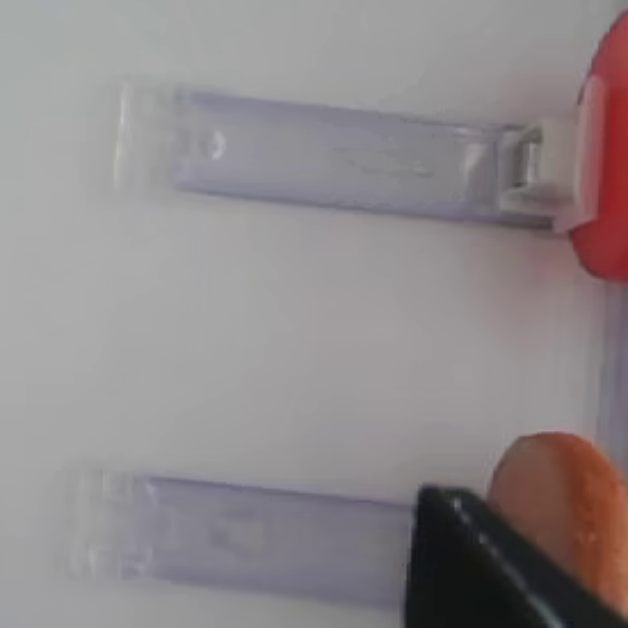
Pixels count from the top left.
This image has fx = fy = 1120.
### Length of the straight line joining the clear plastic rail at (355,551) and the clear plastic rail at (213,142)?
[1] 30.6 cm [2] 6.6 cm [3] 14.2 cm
3

